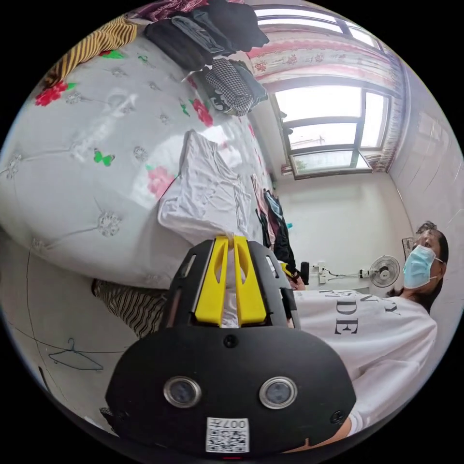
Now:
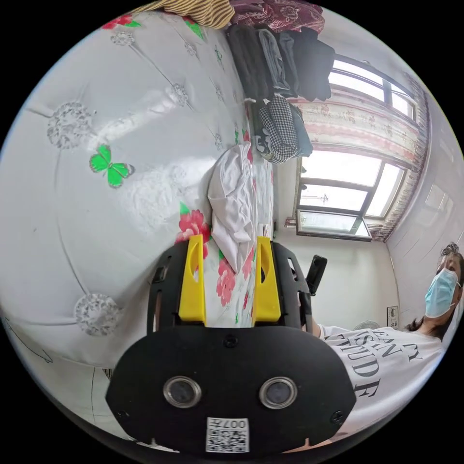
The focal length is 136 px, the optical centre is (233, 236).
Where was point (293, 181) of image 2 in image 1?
[275, 128]
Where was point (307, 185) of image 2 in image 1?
[292, 129]
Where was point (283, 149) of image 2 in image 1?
[238, 100]
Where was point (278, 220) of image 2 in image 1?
[274, 170]
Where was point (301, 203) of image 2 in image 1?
[292, 148]
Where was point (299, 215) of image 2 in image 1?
[293, 161]
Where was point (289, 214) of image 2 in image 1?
[283, 161]
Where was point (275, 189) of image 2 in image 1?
[261, 141]
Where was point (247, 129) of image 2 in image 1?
[197, 97]
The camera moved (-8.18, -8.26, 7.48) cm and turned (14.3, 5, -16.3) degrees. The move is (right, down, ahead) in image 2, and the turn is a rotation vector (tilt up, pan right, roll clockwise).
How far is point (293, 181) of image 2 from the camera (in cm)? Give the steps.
Same point in image 1: (275, 128)
Lens distortion: too large to triangulate
Depth by eye ≈ 176.5 cm
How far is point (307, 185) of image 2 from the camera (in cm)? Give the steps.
Same point in image 1: (292, 129)
Lens distortion: too large to triangulate
Depth by eye ≈ 201.2 cm
